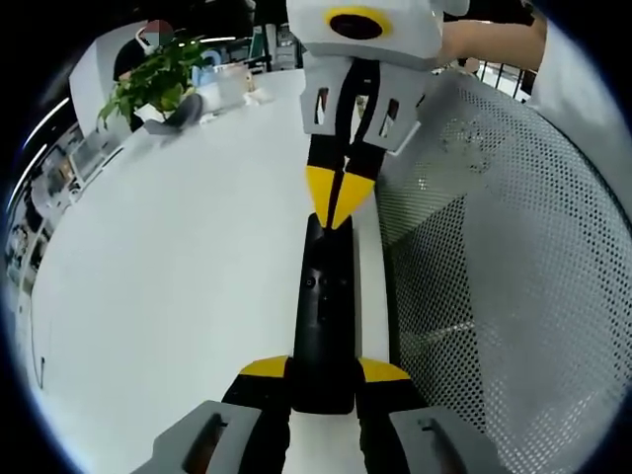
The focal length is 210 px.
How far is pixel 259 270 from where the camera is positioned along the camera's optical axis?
0.543 ft

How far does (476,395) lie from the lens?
9.8 centimetres

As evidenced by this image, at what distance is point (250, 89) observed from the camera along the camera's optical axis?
0.412 metres

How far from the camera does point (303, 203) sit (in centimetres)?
20.7

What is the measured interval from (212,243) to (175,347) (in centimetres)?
10.4

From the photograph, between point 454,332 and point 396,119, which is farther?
point 454,332

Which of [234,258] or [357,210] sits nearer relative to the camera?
[234,258]

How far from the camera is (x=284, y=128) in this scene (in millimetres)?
317

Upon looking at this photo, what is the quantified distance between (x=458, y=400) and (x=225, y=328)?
0.186 m

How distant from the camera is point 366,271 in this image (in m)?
0.162

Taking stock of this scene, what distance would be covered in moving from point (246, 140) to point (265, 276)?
266mm

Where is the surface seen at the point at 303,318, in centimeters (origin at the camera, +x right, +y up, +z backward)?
(-1.6, -4.3, -13.6)

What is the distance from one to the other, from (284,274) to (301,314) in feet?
0.129

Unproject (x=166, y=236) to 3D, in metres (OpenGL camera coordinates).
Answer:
(-0.185, 0.021, -0.188)

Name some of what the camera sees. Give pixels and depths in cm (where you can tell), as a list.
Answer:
- green leafy potted plant [159,84]
- white perforated metal mesh panel [504,277]
- white desk [178,285]: 15.6 cm

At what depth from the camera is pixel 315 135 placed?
12.7cm

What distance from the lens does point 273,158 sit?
25.9cm

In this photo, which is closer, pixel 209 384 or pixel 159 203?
pixel 209 384
